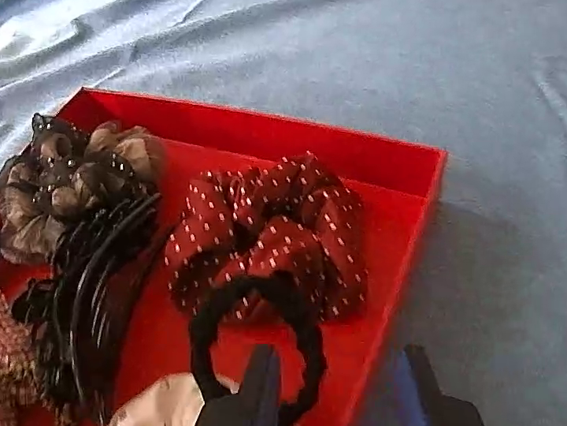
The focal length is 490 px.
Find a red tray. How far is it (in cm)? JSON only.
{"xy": [393, 177], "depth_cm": 23.6}
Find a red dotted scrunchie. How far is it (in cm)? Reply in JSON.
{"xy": [257, 223], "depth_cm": 20.1}
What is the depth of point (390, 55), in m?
0.318
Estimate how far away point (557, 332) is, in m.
0.194
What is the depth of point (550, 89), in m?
0.284
